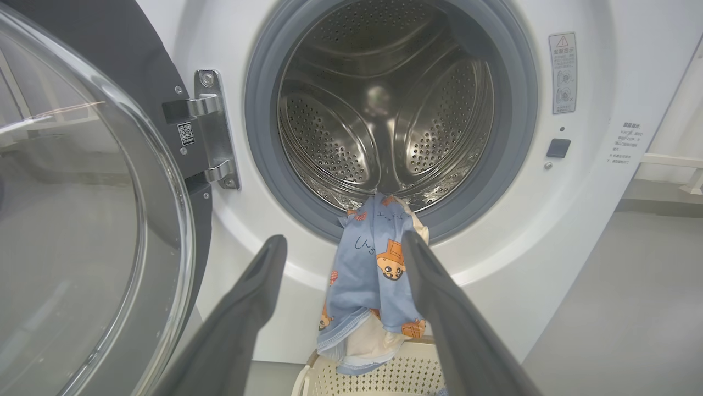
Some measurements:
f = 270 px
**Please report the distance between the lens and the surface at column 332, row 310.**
37.4 cm

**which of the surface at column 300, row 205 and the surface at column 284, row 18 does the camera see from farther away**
The surface at column 300, row 205

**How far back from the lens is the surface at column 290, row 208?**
37.1 cm

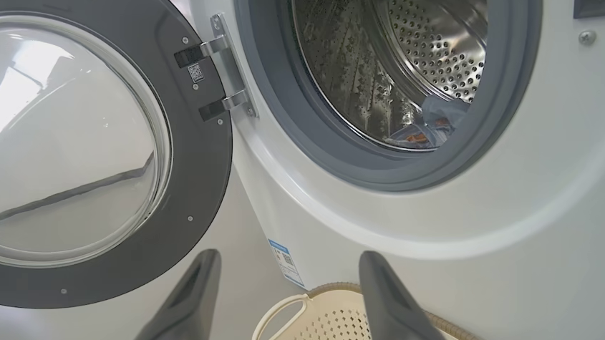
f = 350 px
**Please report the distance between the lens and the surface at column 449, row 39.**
68.3 cm

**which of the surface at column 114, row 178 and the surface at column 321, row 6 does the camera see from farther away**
The surface at column 321, row 6

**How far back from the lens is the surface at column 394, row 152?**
48.0 cm

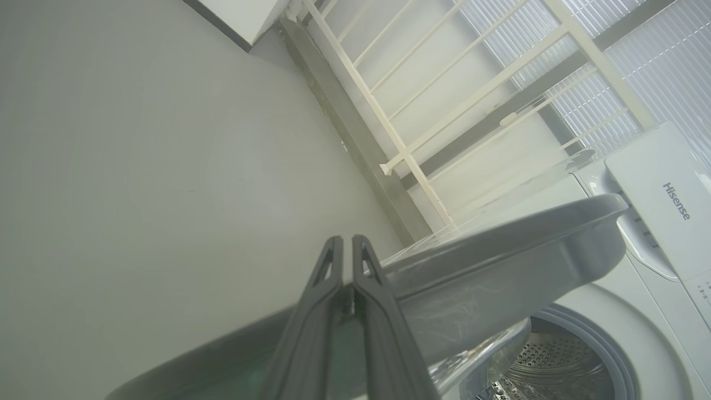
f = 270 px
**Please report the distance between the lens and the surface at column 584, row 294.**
42.2 cm

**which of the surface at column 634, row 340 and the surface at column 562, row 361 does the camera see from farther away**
The surface at column 562, row 361

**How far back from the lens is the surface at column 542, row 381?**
79.3 cm

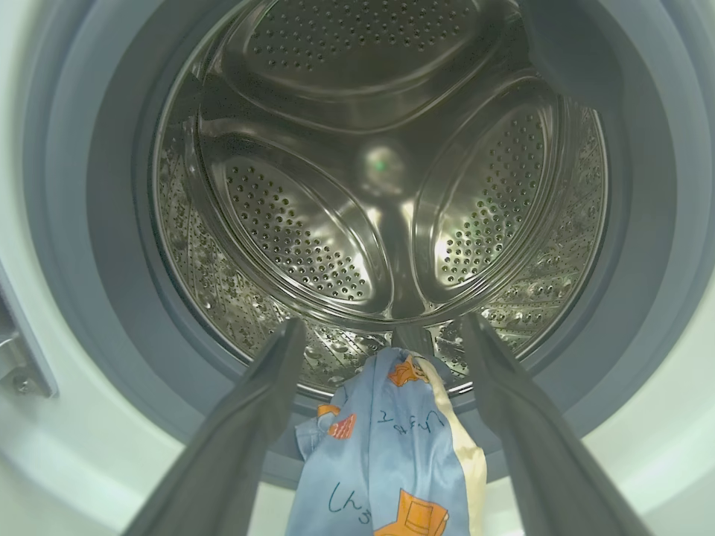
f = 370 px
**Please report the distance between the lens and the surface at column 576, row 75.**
17.4 cm

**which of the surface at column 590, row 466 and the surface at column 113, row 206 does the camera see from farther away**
The surface at column 113, row 206

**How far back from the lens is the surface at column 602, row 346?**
20.7 cm

